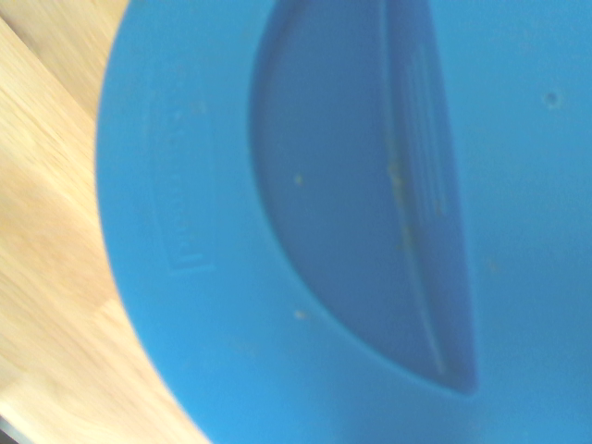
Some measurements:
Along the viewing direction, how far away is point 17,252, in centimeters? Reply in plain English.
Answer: Point 17,252 lies at roughly 39.2 centimeters from the camera.
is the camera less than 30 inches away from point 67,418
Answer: yep
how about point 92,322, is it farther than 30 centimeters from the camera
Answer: yep
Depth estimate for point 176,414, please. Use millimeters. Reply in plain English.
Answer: Point 176,414 is at a depth of 453 millimeters.
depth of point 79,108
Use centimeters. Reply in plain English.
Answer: Looking through the camera, point 79,108 is about 37.3 centimeters away.
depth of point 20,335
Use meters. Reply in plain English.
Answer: The distance from the camera to point 20,335 is 0.412 meters.
